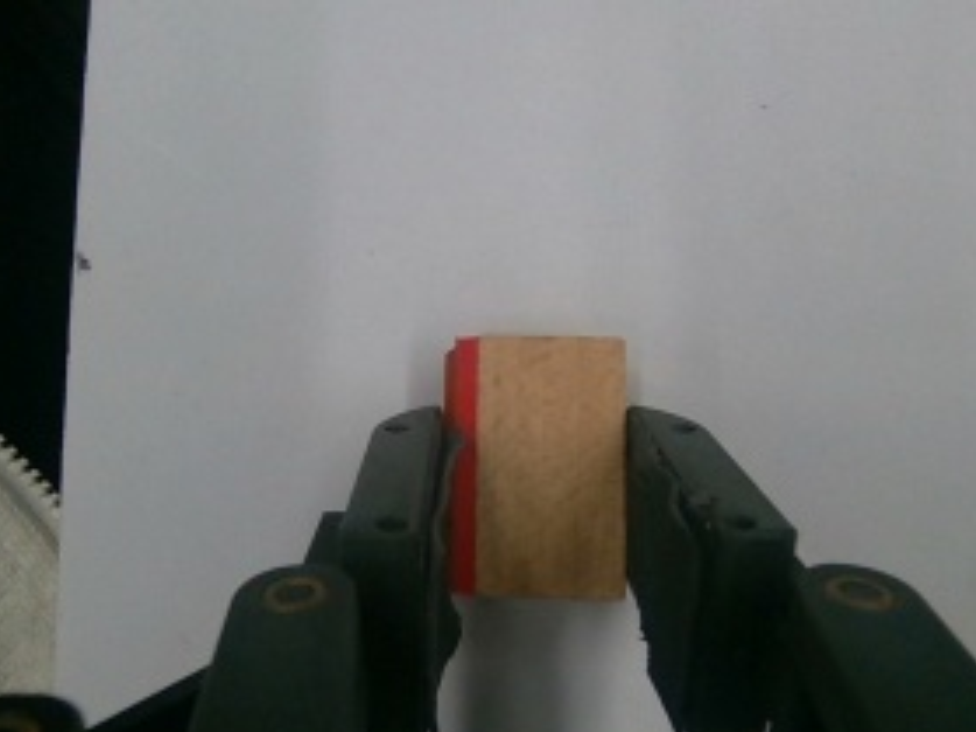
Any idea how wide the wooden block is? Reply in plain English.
In reality, the wooden block is 2.0cm wide.
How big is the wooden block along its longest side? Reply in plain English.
The overall length of the wooden block works out to 3.0cm.
